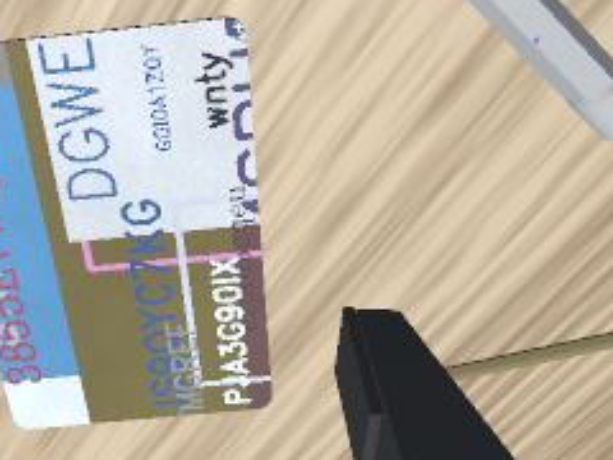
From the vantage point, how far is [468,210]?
0.152 metres

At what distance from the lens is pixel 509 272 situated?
16.1 centimetres

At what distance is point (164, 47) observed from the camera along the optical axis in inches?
4.85

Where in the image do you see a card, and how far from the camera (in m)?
(108,215), 0.140 m

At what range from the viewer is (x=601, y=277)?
165mm

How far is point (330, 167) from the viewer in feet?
0.466

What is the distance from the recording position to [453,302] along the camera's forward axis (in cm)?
16.4

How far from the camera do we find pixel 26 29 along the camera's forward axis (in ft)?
0.389
